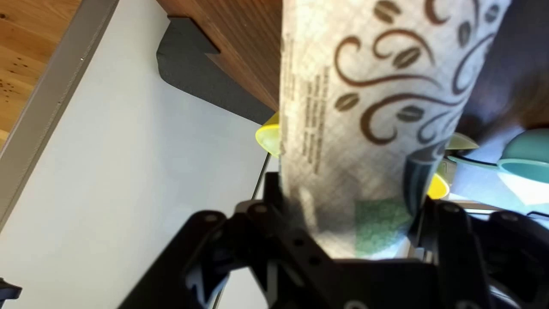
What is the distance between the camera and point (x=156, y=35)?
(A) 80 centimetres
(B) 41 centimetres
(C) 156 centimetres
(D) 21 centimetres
C
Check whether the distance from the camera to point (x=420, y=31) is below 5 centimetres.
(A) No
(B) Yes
A
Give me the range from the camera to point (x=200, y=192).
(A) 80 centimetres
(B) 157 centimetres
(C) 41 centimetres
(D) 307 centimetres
B
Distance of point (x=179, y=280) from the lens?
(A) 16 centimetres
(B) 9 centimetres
B
